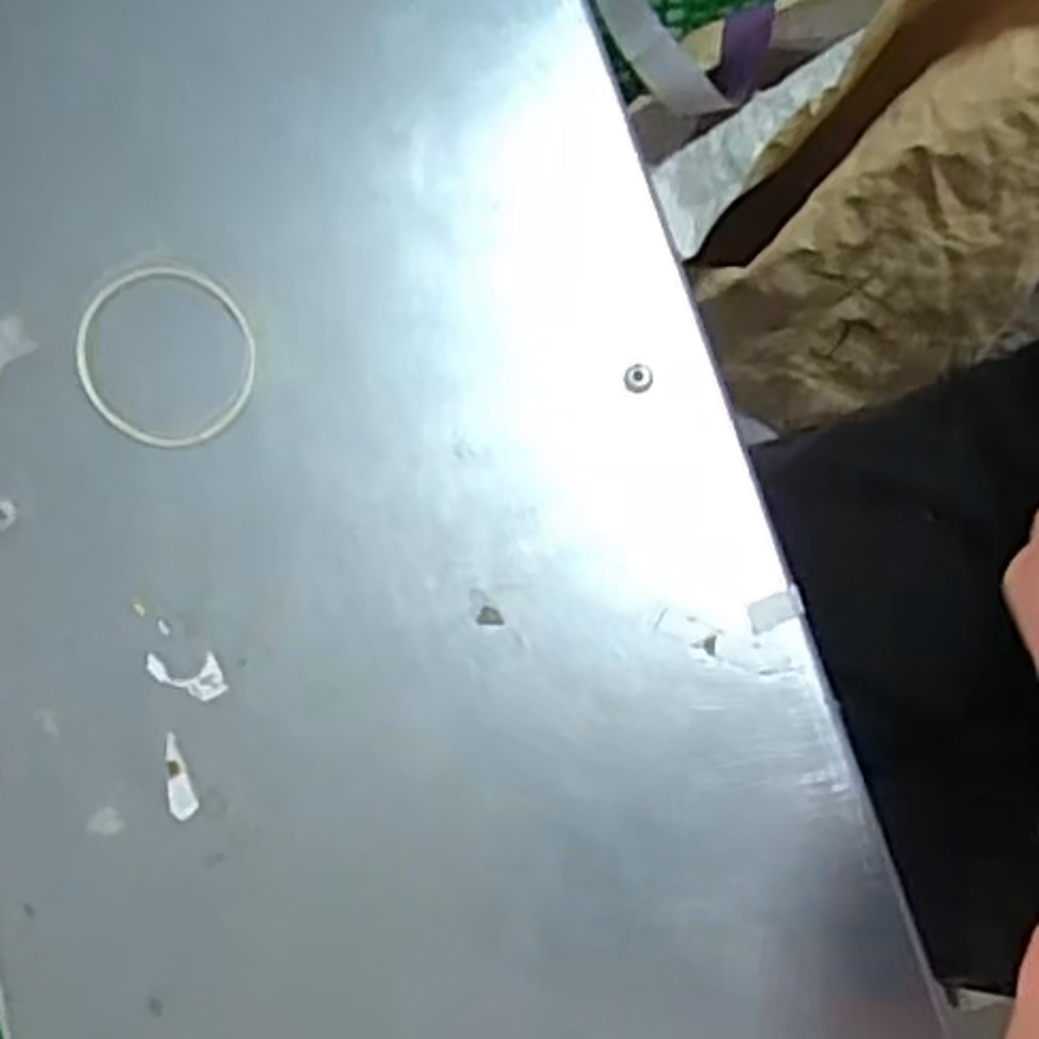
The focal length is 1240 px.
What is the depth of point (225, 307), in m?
0.367
